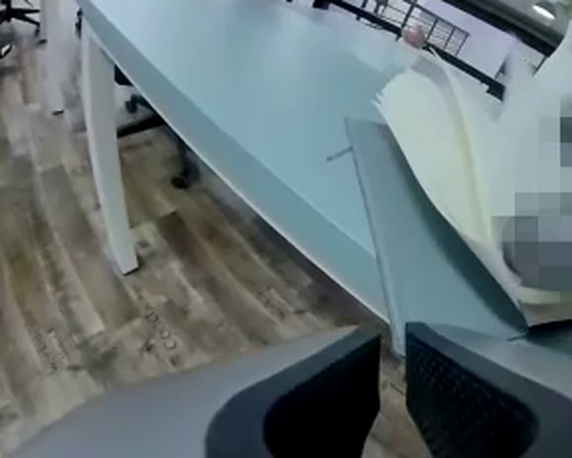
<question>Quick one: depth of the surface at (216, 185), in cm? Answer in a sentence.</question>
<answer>Along the camera's viewing axis, the surface at (216, 185) is 129.6 centimetres out.</answer>
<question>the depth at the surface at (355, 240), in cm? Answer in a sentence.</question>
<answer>From the lens, the surface at (355, 240) is about 16.2 centimetres away.</answer>
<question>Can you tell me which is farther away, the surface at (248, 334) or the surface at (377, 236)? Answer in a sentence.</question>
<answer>Measured from the camera, the farther of the surface at (248, 334) and the surface at (377, 236) is the surface at (248, 334).</answer>
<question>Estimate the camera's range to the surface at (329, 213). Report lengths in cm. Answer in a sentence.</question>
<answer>The range from the camera to the surface at (329, 213) is 17.2 centimetres.</answer>
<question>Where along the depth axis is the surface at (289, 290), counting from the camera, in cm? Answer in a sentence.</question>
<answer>The camera sees the surface at (289, 290) at a depth of 104.6 centimetres.</answer>
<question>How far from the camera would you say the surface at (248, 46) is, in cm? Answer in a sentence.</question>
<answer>Seen from the camera, the surface at (248, 46) lies at a depth of 34.0 centimetres.</answer>
